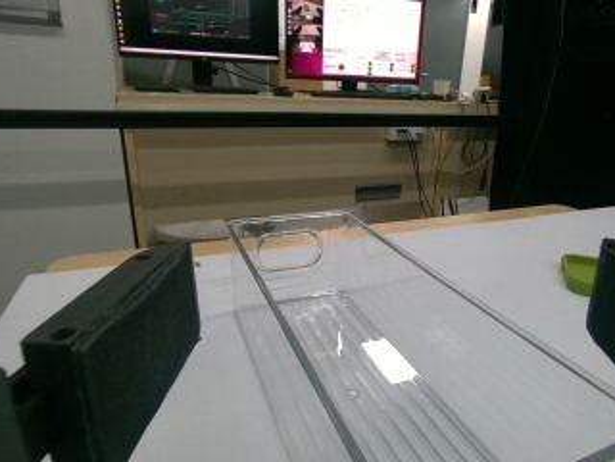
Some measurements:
Tell me how far it is between the surface at (296, 195) and the surface at (104, 185). [feet]
=> 2.1 ft
Give the depth of the surface at (296, 195) relative to the camera. [feet]
=> 5.3 ft
Which is further off, the surface at (439, 25) or the surface at (473, 143)?
=> the surface at (439, 25)
Measure the surface at (147, 89) to the surface at (473, 143), straight line. [feet]
=> 4.3 ft
From the camera, how far is the surface at (147, 89), in feet?
=> 5.0 ft
Is it more than 6 ft from the camera to the surface at (25, 160)?
=> no
Report the depth value at the surface at (14, 359). [feet]
=> 1.0 ft
How far is the surface at (439, 25) to the surface at (14, 359), in feet?
=> 13.7 ft
